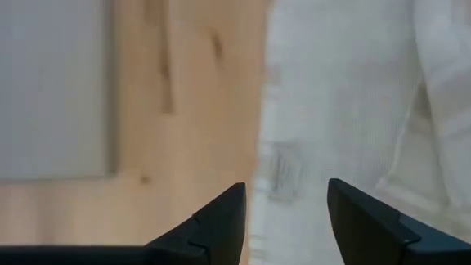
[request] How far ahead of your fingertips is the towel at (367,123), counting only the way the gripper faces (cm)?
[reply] ~9.4 cm
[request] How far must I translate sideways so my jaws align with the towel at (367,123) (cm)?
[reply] right 6.7 cm
